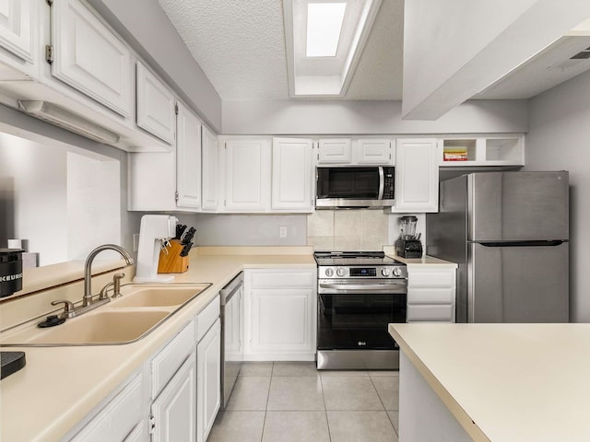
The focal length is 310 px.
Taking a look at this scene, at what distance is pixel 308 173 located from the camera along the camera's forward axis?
9.92ft

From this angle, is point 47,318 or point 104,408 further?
point 47,318

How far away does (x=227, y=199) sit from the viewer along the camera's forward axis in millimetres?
3033

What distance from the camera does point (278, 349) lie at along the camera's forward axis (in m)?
2.75

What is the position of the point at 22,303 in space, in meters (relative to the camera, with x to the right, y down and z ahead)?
(-1.04, 0.31, 1.18)

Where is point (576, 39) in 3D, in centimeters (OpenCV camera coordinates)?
(177, -115, 196)

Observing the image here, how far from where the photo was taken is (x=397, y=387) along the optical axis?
7.77 feet

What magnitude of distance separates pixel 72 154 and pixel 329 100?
2190 mm

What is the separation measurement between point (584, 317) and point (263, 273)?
8.35ft

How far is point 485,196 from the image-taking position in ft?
7.90

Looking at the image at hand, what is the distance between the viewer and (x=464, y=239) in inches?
99.6

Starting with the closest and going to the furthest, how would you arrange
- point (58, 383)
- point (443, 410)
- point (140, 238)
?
point (58, 383), point (443, 410), point (140, 238)

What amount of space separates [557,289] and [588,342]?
1784 mm

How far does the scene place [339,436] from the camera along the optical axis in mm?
1841

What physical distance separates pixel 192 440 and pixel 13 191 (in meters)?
1.44

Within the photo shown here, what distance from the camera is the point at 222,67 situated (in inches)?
95.0

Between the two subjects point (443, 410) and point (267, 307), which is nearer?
point (443, 410)

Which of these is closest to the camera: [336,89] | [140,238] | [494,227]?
[140,238]

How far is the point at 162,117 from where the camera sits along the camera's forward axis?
1812 millimetres

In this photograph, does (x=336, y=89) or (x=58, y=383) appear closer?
(x=58, y=383)

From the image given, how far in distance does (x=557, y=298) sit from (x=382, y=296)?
1313 millimetres

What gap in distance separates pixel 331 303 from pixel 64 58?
229 cm

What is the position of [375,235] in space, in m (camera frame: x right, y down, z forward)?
(0.85, 0.15, 3.29)
